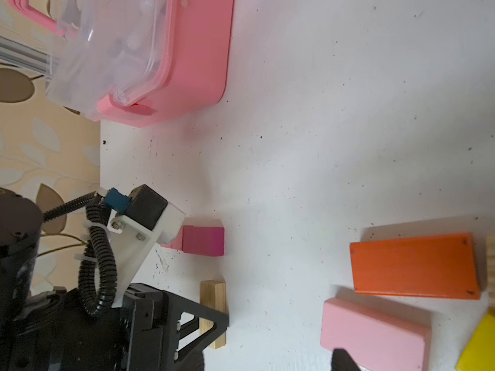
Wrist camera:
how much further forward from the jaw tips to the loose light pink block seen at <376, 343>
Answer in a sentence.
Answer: The approach-axis offset between the TCP and the loose light pink block seen at <376, 343> is 39 mm.
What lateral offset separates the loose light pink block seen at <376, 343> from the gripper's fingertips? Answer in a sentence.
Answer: Seen from the wrist camera, the loose light pink block seen at <376, 343> is offset from the fingertips by 63 mm to the right.
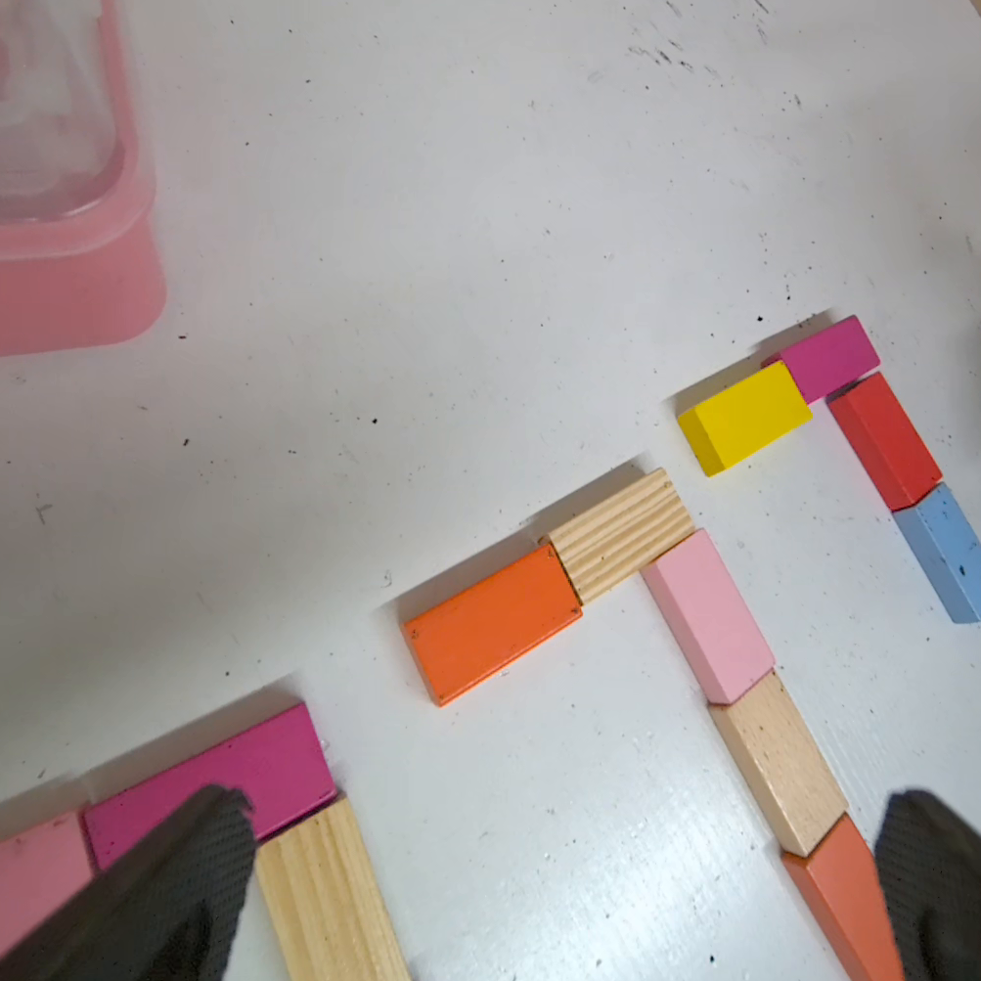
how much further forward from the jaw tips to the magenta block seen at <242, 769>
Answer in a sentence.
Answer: The approach-axis offset between the TCP and the magenta block seen at <242, 769> is 70 mm.
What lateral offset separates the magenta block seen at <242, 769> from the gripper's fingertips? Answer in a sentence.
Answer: Seen from the wrist camera, the magenta block seen at <242, 769> is offset from the fingertips by 97 mm to the left.
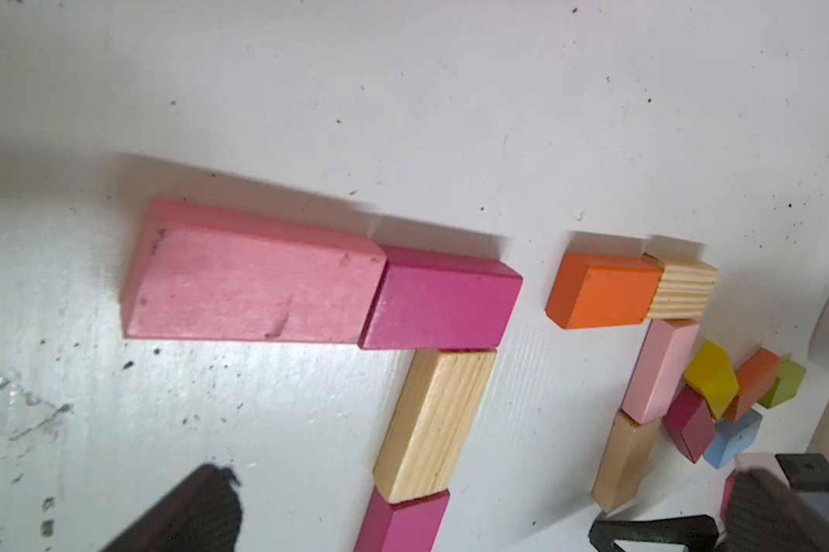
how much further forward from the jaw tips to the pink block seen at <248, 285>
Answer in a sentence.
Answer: The approach-axis offset between the TCP and the pink block seen at <248, 285> is 45 mm.
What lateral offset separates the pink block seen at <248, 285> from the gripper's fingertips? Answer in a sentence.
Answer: Seen from the wrist camera, the pink block seen at <248, 285> is offset from the fingertips by 60 mm to the left.
